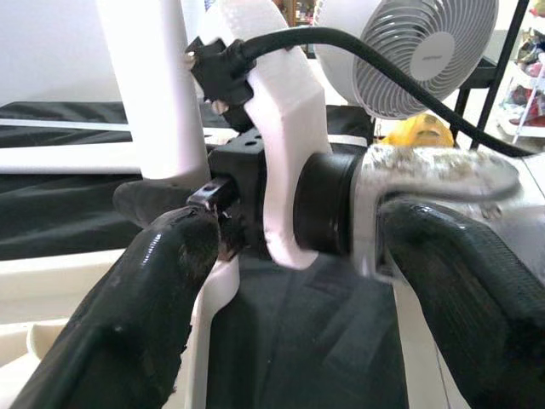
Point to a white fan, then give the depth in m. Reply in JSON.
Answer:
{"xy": [421, 50], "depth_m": 0.499}

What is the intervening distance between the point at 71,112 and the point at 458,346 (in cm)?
70.2

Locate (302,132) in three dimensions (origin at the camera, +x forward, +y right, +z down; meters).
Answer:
(0.143, 0.010, -0.029)

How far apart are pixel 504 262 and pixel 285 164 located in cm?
8.9

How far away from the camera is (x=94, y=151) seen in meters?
0.423

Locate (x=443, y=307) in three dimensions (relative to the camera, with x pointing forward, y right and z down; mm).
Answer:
(73, 35, 22)

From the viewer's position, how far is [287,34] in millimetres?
123

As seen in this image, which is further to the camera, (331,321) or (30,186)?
(30,186)

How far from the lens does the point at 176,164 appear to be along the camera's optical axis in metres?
0.186

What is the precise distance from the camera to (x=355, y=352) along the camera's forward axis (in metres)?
0.230

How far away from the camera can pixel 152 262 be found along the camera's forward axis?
0.222ft

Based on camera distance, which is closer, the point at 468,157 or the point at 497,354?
the point at 497,354

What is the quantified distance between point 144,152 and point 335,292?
17.6 centimetres

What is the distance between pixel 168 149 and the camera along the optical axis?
0.598ft

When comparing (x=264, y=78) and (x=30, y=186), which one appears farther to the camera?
(x=30, y=186)

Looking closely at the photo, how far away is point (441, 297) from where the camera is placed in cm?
7.4

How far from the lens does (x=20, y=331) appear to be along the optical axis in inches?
8.08

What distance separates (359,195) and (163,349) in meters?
0.092
